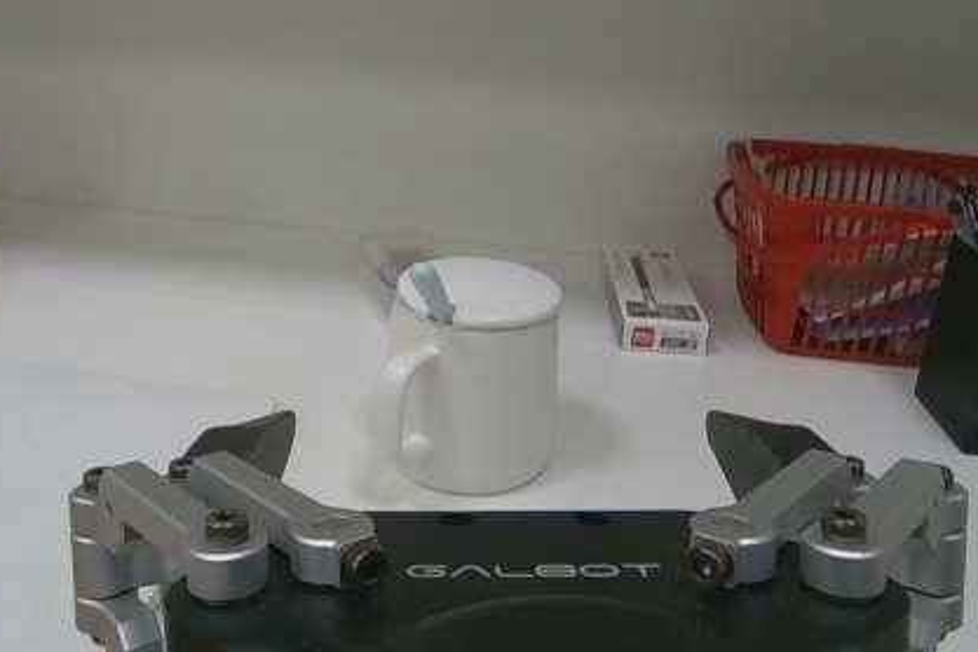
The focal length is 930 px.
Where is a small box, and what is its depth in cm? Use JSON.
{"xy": [657, 313], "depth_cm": 63.5}
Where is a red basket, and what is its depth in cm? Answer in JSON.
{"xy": [840, 228], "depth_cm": 58.6}
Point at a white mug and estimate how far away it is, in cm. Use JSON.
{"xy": [470, 376], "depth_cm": 44.2}
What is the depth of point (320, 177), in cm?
81.2
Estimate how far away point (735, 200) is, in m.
0.69
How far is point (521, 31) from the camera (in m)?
0.75
